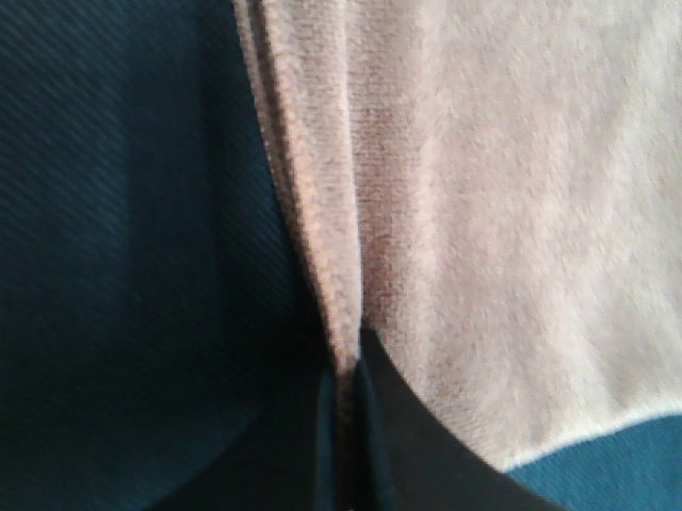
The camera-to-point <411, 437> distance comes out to 76mm.
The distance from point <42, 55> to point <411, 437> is 84mm.
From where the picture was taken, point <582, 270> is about 149mm away.
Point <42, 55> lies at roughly 88mm from the camera.
